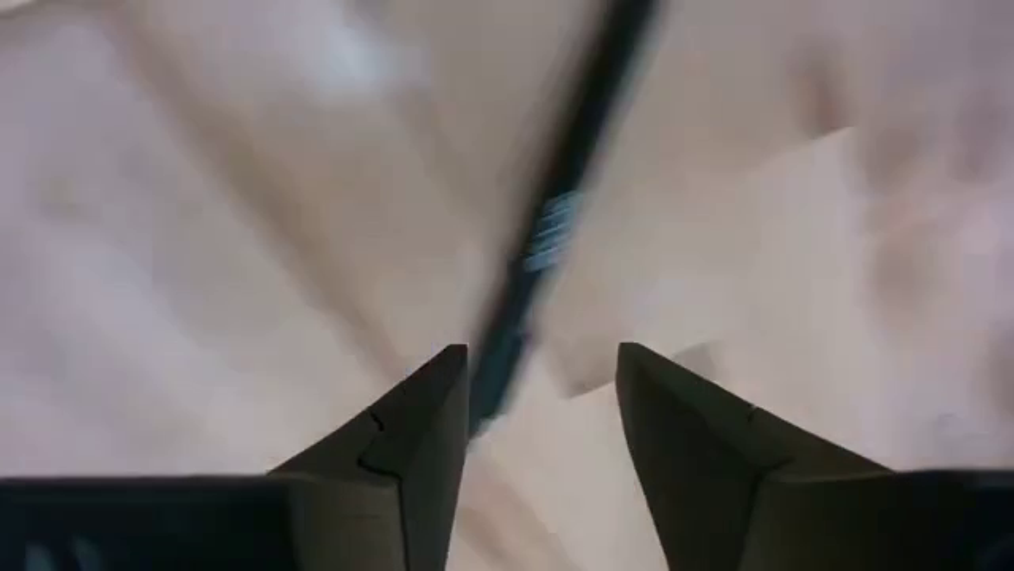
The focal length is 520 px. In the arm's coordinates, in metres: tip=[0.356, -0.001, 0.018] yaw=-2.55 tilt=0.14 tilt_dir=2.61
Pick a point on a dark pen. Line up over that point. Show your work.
Dark pen: at (545, 238)
Where the gripper would land: (540, 310)
Offset right in the picture ≈ 0.000 m
Offset up in the picture ≈ 0.022 m
Picture right, in the arm's axes = (cos(yaw), sin(yaw)) = (cos(-2.55), sin(-2.55)) = (-0.830, -0.558)
Picture up, in the arm's axes = (-sin(yaw), cos(yaw)) = (0.558, -0.830)
Move = offset right × picture right + offset up × picture up = 0.000 × (-0.830, -0.558) + 0.022 × (0.558, -0.830) = (0.012, -0.018) m
New position = tip + move = (0.356, -0.001) + (0.012, -0.018) = (0.368, -0.019) m
Distance to move = √(0.012² + (-0.018)²) = 0.022 m
Already lined up (within 0.02 m)? 0.022 ≥ 0.02, so no
